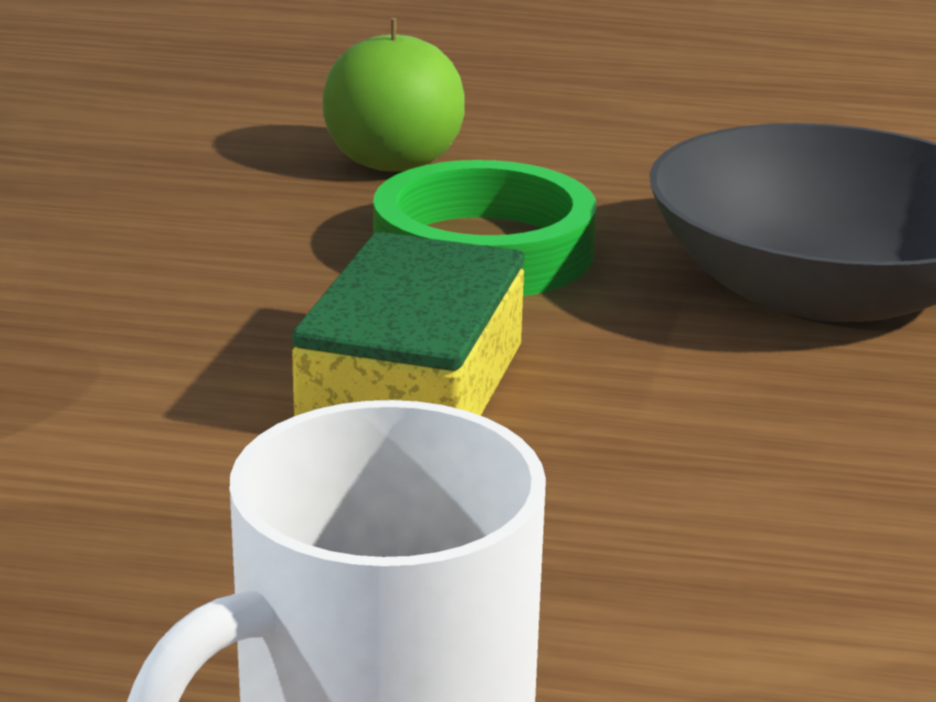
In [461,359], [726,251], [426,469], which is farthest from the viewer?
[726,251]

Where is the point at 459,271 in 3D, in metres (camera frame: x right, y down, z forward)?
(-0.003, -0.030, 0.646)

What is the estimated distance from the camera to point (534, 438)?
619 millimetres

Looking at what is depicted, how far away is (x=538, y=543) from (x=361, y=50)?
0.479 m

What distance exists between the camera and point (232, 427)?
2.038 feet

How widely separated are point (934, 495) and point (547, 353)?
16.1 cm

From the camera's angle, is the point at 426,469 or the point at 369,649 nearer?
the point at 369,649

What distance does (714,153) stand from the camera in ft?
2.530

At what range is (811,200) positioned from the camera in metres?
0.781

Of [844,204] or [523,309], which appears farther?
[844,204]

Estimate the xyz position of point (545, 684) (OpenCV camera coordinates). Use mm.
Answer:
(22, 95, 495)

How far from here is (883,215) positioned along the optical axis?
2.529 feet

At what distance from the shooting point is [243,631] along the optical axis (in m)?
0.364

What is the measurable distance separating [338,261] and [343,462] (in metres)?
0.341

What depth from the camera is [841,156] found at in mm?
783

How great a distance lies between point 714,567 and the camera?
549 mm

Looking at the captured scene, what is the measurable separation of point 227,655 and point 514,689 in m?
0.142
